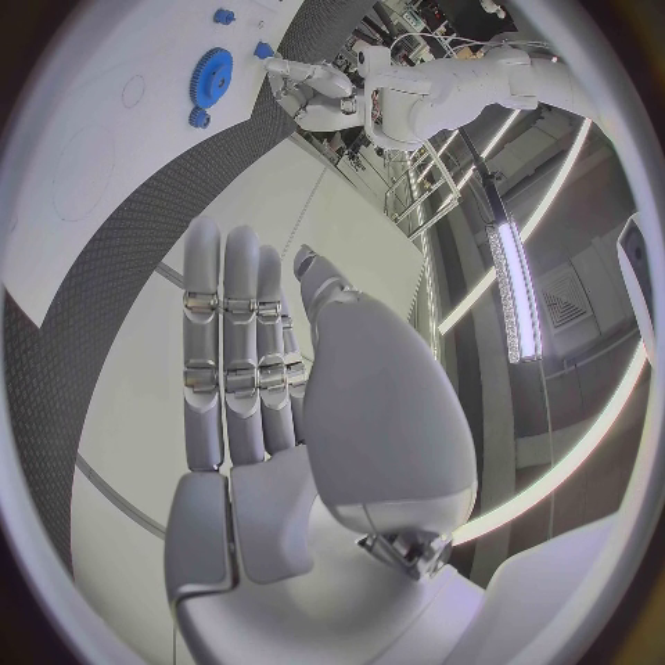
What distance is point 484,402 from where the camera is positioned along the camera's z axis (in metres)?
1.533

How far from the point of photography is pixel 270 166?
100.7cm

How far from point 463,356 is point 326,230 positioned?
208.3 cm

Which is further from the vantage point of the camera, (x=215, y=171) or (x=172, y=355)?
(x=172, y=355)

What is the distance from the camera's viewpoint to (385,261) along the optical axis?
1.278 metres

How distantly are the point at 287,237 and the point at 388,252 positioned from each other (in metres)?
0.723

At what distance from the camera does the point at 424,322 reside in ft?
6.996

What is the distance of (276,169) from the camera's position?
40.19 inches

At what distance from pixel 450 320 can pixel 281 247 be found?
5.282 feet

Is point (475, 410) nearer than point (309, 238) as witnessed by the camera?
No

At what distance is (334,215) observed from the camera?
116.4 centimetres

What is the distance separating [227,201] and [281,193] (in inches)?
13.48

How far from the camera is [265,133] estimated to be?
0.348m

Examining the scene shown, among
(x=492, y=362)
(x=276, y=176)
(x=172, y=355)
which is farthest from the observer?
(x=492, y=362)

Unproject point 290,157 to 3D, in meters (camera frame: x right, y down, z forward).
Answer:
(-0.240, -0.940, 1.035)

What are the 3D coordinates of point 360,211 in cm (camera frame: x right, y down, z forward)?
(24.7, -68.6, 120.9)

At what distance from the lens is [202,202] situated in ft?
0.928

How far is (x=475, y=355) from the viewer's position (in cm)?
183.8

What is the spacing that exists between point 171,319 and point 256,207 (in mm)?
716

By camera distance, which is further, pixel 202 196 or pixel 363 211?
pixel 363 211

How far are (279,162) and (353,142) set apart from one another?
35.05 inches

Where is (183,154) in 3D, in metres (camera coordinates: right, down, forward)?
(-0.185, -0.185, 0.158)

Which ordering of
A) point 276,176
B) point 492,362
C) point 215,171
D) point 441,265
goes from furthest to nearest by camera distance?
point 441,265, point 492,362, point 276,176, point 215,171
